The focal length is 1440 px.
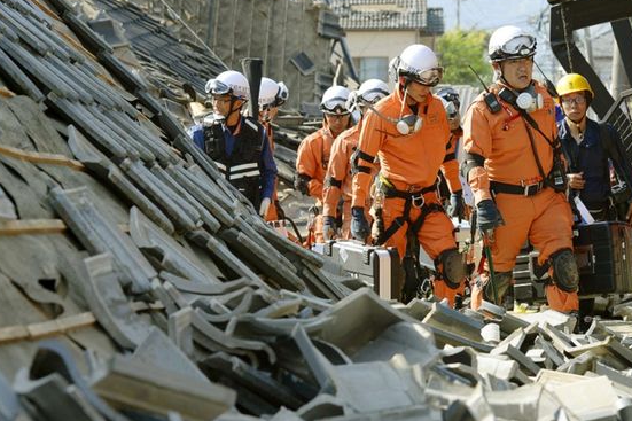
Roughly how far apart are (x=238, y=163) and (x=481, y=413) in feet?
27.5

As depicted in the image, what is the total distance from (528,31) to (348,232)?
128 inches

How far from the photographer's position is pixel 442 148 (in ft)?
39.0

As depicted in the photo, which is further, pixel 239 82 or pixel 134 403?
pixel 239 82

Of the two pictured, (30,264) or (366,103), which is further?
(366,103)

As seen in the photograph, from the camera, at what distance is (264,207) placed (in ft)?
42.5

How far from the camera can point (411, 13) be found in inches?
3097

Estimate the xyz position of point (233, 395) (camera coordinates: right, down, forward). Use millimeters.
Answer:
(-248, 554, 4319)

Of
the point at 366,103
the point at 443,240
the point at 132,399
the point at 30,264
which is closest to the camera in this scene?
the point at 132,399

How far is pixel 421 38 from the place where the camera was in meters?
78.2

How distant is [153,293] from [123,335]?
1.49 feet

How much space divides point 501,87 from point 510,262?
4.40 feet

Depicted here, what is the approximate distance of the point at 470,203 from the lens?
1386 centimetres

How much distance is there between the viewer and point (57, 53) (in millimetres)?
7858

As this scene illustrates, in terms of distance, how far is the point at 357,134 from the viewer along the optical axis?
45.1ft

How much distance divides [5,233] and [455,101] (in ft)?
32.1

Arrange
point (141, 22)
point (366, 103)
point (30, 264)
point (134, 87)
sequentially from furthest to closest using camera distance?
1. point (141, 22)
2. point (366, 103)
3. point (134, 87)
4. point (30, 264)

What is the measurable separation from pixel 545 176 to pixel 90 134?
4.87 metres

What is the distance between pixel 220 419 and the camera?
14.7 feet

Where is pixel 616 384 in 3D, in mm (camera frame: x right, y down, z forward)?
(1364, 791, 6540)

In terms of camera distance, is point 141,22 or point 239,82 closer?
point 239,82

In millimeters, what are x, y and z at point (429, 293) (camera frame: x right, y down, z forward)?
(929, 675, 11777)

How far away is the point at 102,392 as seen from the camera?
4.14m
